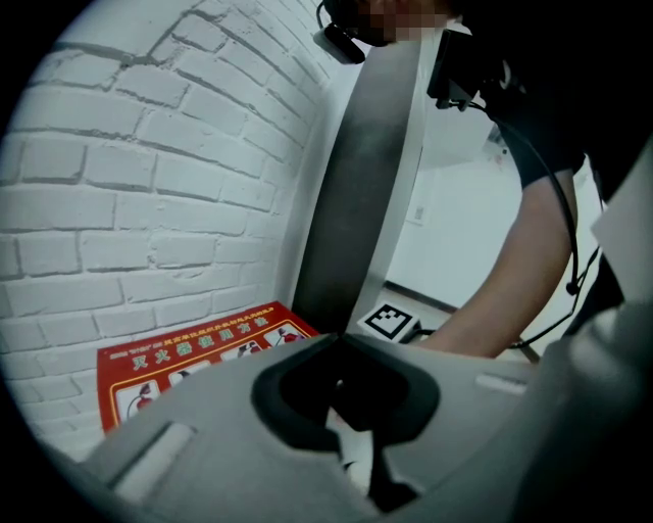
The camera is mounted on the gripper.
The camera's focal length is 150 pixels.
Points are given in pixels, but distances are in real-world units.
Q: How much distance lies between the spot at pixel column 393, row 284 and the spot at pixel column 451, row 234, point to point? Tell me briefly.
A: It's about 5.1 feet.
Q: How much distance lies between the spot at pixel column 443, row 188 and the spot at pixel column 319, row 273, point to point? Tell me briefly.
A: It's about 11.4 feet.
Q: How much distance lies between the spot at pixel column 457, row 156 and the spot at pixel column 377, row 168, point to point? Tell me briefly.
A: It's about 11.7 feet.
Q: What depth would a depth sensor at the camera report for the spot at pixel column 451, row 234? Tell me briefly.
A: 8.4 feet or so.
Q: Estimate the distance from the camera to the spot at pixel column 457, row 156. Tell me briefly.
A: Approximately 7.2 feet.
